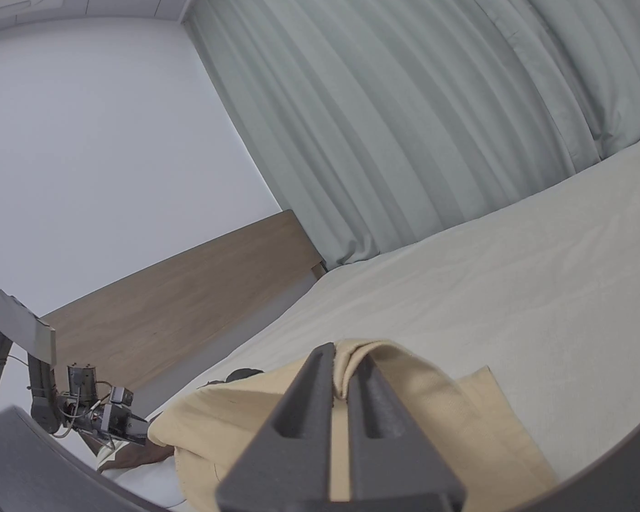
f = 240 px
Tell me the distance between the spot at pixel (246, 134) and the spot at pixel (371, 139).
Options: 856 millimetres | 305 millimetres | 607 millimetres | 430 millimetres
856 millimetres
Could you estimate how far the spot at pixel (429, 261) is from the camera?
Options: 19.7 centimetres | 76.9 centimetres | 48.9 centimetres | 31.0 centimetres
76.9 centimetres
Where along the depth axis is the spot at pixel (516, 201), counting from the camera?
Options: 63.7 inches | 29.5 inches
29.5 inches
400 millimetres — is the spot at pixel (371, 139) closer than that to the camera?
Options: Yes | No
No
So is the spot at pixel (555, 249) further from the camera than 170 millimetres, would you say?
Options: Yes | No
Yes
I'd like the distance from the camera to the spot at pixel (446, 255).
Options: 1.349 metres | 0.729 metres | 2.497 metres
0.729 metres
